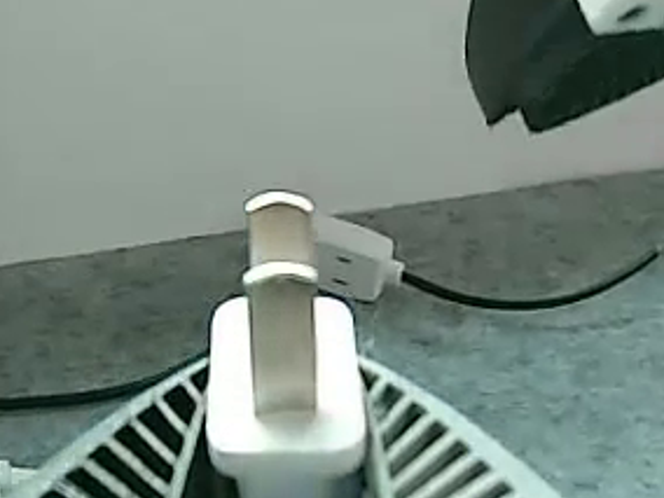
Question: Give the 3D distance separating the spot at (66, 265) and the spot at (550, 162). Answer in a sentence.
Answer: The straight-line distance between the spot at (66, 265) and the spot at (550, 162) is 28.1 centimeters.

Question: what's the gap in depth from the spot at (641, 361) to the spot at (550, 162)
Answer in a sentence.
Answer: The camera's distance to the spot at (550, 162) is greater than its distance to the spot at (641, 361) by 13.9 centimeters.

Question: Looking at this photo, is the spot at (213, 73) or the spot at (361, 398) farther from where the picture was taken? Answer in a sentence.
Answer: Looking at the spot at (213, 73) and the spot at (361, 398), the one further back is the spot at (213, 73).

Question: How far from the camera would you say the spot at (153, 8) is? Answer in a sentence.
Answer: The spot at (153, 8) lies at roughly 43.7 centimeters from the camera.

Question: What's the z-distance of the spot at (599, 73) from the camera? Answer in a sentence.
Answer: In this image, the depth of the spot at (599, 73) is roughly 20.3 centimeters.

